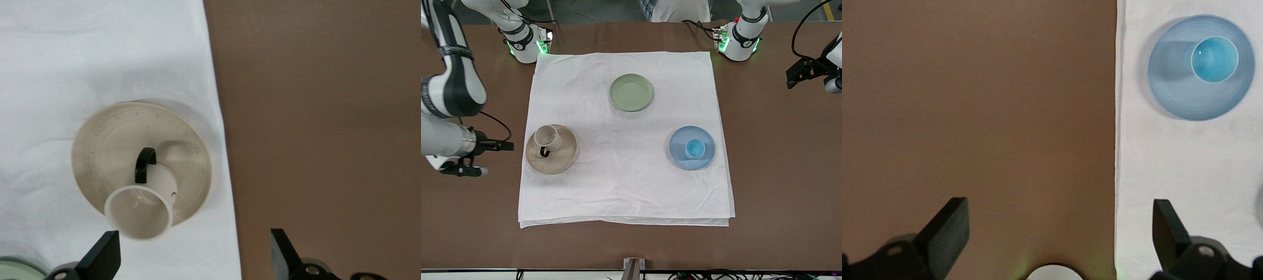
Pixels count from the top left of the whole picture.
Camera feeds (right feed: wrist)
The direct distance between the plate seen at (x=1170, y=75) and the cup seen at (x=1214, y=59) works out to three inches.
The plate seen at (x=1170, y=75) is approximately eight inches in width.
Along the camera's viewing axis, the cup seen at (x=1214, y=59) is twenty-two inches out.
